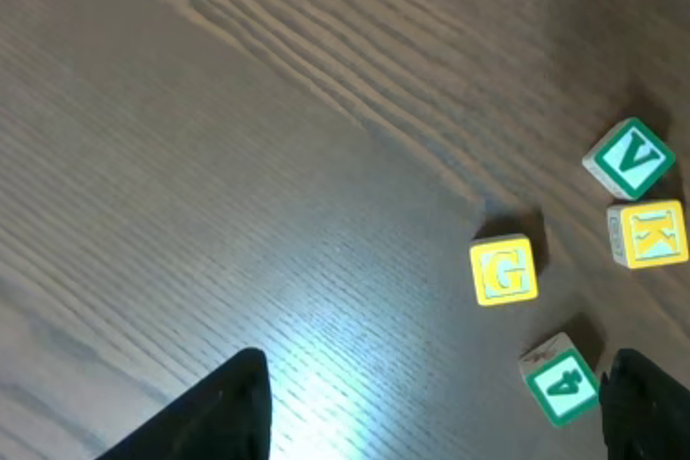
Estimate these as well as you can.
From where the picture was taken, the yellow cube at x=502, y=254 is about 12 in away.
